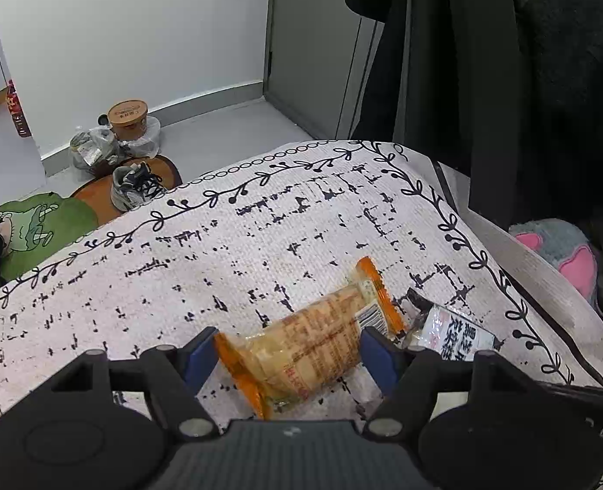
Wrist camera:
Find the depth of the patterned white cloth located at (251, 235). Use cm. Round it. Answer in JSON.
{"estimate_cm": 22}

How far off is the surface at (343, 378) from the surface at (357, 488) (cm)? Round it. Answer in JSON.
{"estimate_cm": 12}

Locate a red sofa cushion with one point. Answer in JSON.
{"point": null}

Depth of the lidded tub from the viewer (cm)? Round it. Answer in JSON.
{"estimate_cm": 84}

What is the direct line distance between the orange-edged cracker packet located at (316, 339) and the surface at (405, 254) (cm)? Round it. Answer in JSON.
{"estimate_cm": 10}

